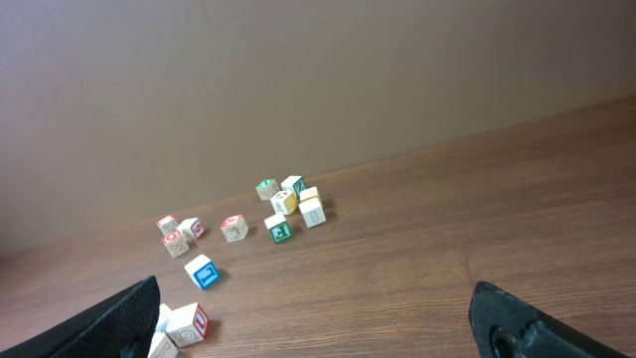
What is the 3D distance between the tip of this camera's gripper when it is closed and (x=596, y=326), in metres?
0.264

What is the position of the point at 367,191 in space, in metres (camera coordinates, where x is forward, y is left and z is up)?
(0.519, -0.084, -0.021)

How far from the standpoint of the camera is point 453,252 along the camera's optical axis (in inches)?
13.62

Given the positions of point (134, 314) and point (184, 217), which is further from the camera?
point (184, 217)

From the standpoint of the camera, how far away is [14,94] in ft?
2.070

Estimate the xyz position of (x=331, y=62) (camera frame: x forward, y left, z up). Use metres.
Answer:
(0.545, -0.028, 0.197)

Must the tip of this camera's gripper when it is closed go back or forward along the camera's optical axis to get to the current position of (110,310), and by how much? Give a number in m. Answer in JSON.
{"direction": "back", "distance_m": 0.022}

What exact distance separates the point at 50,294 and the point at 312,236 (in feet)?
1.625

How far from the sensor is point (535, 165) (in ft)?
1.422

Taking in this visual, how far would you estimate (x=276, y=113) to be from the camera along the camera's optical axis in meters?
0.597

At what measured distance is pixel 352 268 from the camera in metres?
0.375

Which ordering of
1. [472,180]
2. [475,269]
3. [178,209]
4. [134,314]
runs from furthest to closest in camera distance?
[178,209]
[472,180]
[475,269]
[134,314]

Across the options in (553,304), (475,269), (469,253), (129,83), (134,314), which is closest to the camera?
(134,314)

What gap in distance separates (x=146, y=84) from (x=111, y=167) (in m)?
0.218

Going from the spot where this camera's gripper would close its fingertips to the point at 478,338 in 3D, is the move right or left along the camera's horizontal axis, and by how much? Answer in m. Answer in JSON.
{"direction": "right", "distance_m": 0.047}

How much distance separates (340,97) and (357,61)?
68 mm

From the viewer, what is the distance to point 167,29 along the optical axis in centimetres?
54.6

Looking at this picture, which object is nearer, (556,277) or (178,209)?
(556,277)

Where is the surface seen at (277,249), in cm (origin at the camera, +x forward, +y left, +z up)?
(46.0, 5.3, -10.1)

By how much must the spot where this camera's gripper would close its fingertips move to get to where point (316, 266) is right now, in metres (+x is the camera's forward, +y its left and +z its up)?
(0.306, -0.002, -0.074)

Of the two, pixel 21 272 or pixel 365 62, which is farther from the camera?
pixel 21 272

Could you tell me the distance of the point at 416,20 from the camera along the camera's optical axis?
0.503m

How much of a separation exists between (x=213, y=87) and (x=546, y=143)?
1.806 feet

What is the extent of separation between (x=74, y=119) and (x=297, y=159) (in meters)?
0.460

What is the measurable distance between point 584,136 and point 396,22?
1.055 ft

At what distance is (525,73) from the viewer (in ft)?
1.704

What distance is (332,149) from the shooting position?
0.619 metres
